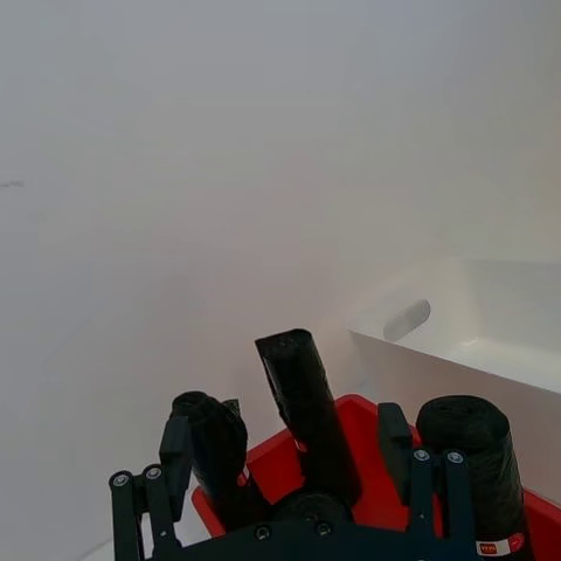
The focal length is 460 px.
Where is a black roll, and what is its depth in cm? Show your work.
Location: (290, 357)
Edges: (289, 428), (335, 412)
Span in pixels = √((335 - 289)² + (428 - 412)²) = 49 px
Real span ≈ 4.1 cm
Distance = focal length × real span / span in pixels = 460 × 4.1 / 49 = 38.5 cm
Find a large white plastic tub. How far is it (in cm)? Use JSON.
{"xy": [534, 338], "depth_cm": 51.5}
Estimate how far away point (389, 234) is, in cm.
57.6
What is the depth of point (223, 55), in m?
0.451
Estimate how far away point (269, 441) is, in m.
0.421
